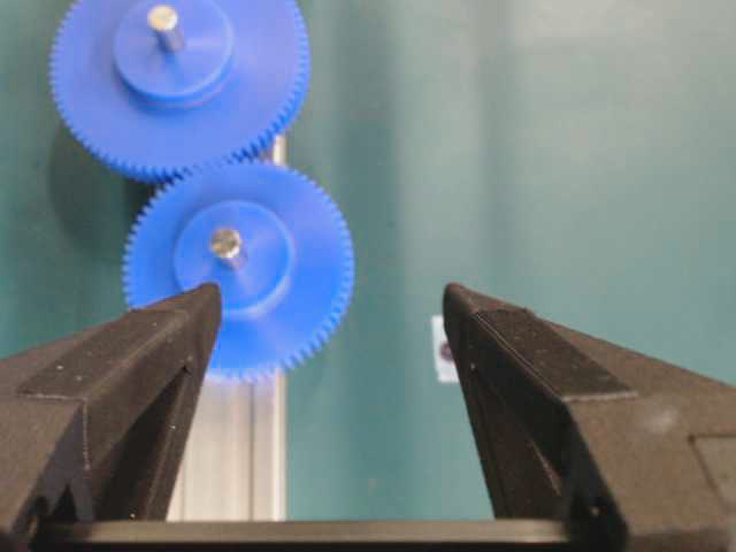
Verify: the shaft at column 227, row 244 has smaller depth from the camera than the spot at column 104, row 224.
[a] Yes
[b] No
a
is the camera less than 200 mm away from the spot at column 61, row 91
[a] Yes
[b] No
b
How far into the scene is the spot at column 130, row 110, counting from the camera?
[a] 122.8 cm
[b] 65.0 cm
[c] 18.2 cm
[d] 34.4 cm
d
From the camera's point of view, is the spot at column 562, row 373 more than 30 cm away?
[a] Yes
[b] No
b
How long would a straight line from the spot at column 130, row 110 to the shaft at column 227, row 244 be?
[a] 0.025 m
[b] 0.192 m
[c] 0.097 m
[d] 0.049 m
c
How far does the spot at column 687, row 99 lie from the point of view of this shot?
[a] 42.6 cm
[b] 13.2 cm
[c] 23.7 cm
a
